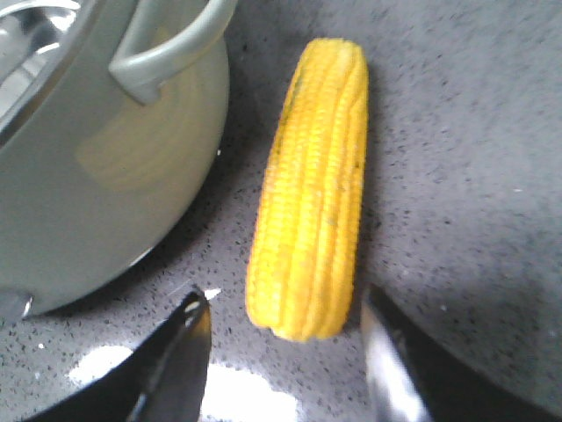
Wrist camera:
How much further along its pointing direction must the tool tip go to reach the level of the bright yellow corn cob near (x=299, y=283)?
0.061 metres.
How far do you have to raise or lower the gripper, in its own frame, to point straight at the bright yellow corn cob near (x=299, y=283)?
Move 0.027 metres down.
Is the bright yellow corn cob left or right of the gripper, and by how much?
Estimate: 0.007 metres to the right.
